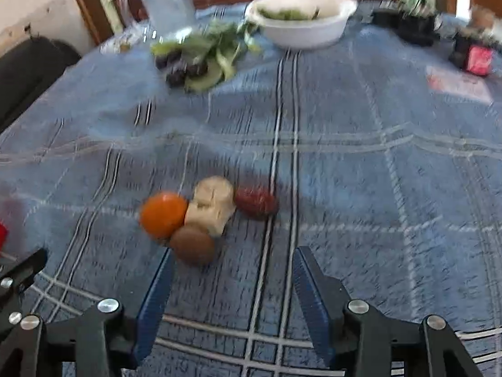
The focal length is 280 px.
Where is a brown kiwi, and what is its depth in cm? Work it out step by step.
Location: (192, 244)
Opposite edges: (177, 229), (210, 262)
Span in the image = √((210 − 177)² + (262 − 229)²) = 47 px
Physical span ≈ 2.7 cm
Depth = focal length × physical span ÷ span in the image = 280 × 2.7 ÷ 47 = 16.1 cm
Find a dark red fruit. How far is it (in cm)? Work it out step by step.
Location: (256, 202)
Opposite edges: (234, 202), (277, 202)
Span in the image = 277 − 234 = 43 px
Physical span ≈ 2.8 cm
Depth = focal length × physical span ÷ span in the image = 280 × 2.8 ÷ 43 = 18.2 cm
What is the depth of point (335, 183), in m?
0.177
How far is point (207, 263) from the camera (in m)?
0.160
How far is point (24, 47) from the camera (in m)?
0.879
